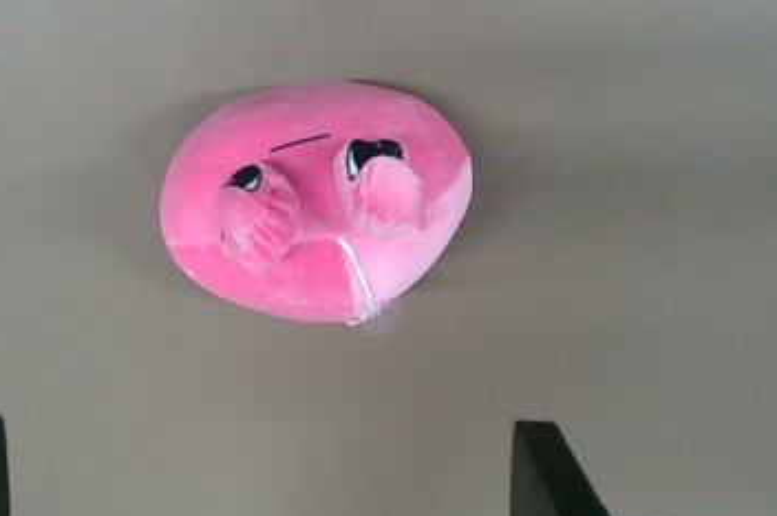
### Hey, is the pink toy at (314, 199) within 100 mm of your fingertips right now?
No

